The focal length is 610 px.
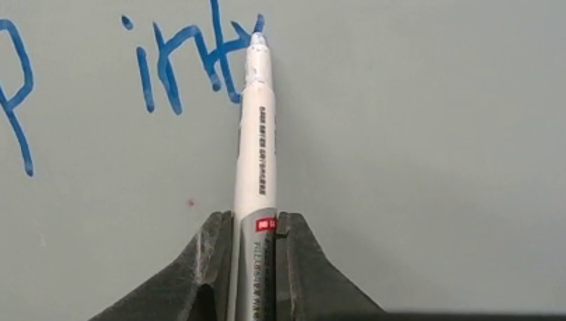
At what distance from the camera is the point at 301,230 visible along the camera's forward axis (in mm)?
127

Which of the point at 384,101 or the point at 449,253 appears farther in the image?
the point at 449,253

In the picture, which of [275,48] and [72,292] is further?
[72,292]

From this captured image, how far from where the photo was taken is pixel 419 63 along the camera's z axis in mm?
191

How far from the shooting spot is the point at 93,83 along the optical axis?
19.6 centimetres

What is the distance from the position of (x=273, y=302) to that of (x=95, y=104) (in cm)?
11.1

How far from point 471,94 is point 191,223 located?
10.5cm

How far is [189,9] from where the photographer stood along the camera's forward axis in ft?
0.61

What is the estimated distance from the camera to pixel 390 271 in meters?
0.22

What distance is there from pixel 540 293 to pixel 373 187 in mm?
78

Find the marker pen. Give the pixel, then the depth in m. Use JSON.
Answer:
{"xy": [257, 164], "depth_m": 0.148}

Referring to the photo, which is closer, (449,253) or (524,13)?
(524,13)

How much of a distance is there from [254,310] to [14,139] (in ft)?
0.42

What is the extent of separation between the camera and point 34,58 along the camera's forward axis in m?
0.19

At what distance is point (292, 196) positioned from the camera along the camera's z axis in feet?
0.69

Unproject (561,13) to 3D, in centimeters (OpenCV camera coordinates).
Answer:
(8.5, -4.5, 18.4)

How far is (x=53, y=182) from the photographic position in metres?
0.21

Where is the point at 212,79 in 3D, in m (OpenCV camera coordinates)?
(-0.023, -0.026, 0.195)
